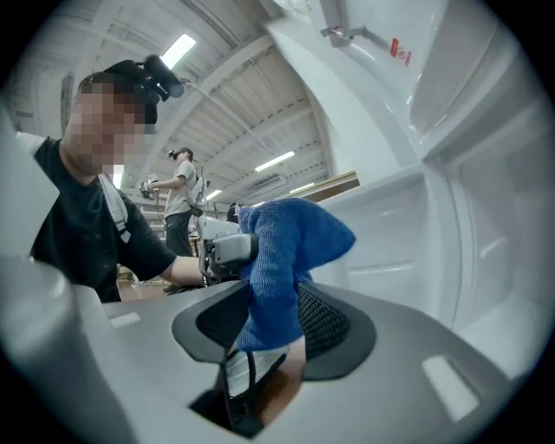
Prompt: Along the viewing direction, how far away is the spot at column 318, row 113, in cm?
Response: 215.1 centimeters

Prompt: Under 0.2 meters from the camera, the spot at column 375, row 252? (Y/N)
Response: N

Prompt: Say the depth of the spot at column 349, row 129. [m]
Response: 0.538 meters

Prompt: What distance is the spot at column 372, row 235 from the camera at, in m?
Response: 0.242 meters

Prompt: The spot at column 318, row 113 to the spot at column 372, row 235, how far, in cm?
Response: 295.1 centimeters

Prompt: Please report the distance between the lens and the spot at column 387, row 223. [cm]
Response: 22.0 centimeters

